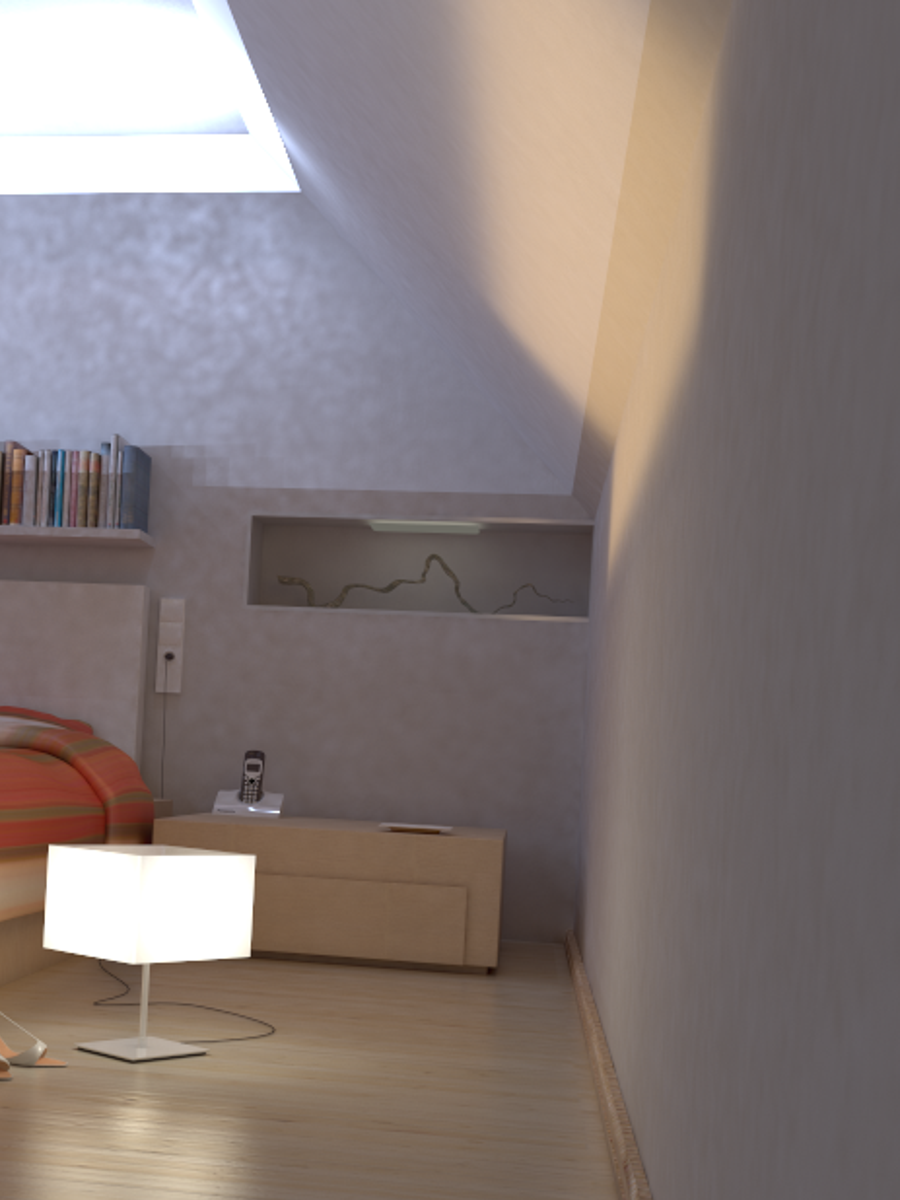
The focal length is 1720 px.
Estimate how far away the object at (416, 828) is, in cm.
434.0
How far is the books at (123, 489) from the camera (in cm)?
517.2
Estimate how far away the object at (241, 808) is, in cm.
497.6
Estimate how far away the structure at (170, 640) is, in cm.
524.2
